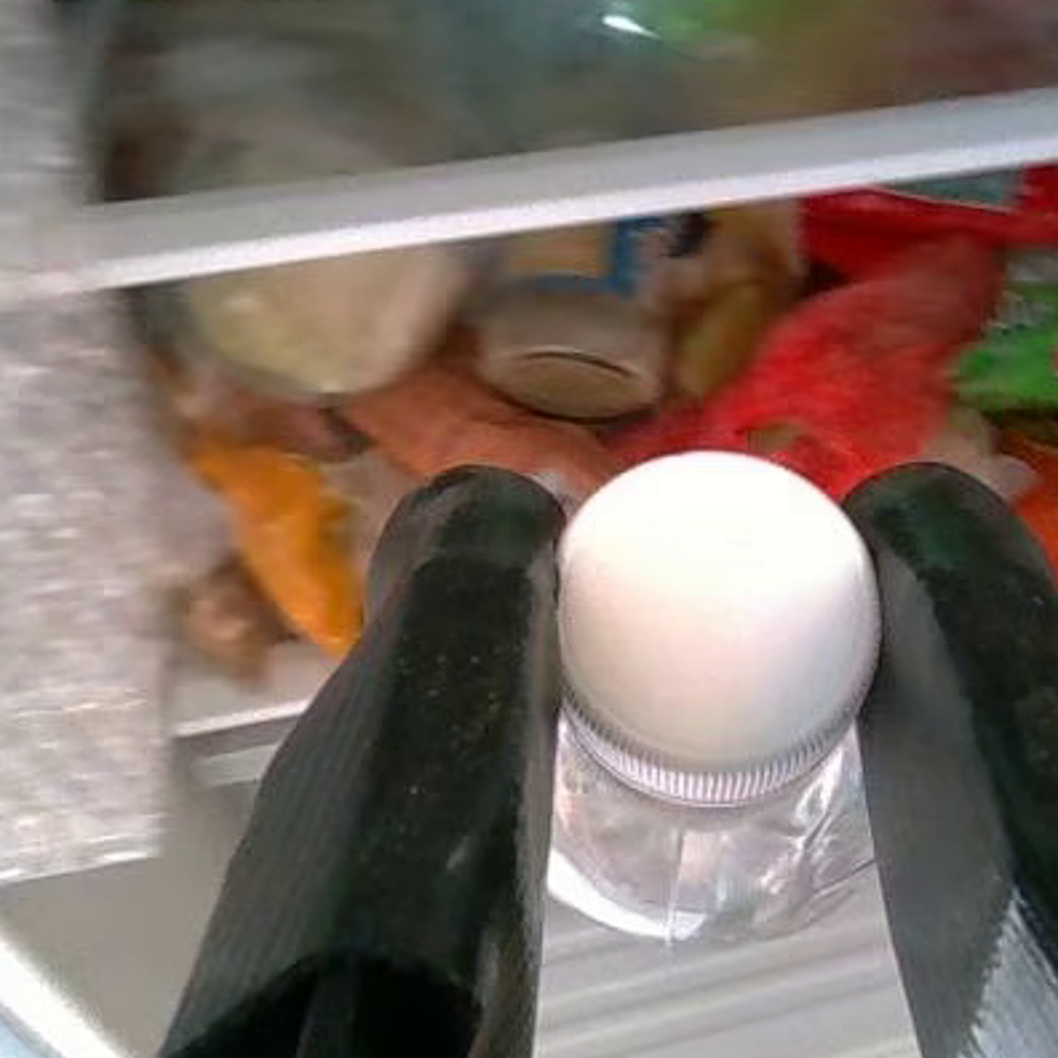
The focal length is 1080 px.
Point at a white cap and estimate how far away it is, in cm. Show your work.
Position in the image: (714, 581)
Edge pixels: (718, 455), (718, 802)
Size in pixels = 802 - 455 = 347 px
Actual size ~ 2.9 cm
Depth = focal length * actual size / size in pixels = 1080 * 2.9 / 347 = 9.0 cm
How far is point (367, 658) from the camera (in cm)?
7.0
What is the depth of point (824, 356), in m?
0.44
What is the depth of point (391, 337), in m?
0.45
